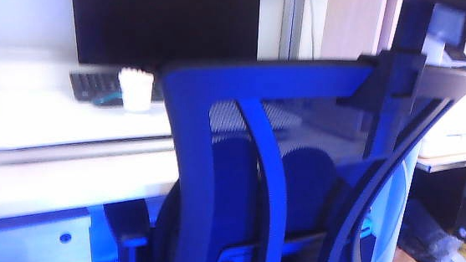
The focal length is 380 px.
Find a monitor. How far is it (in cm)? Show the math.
Pixel: (147, 22)
Edges: (74, 22), (258, 22)
Span in pixels = 258 − 74 = 184 px
Physical span ≈ 52.7 cm
Depth = focal length × physical span ÷ span in pixels = 380 × 52.7 ÷ 184 = 108.8 cm
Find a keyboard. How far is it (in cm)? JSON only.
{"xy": [89, 86], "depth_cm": 101.6}
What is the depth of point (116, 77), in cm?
106.1
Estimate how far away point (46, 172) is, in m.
0.679
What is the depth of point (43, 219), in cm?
78.8
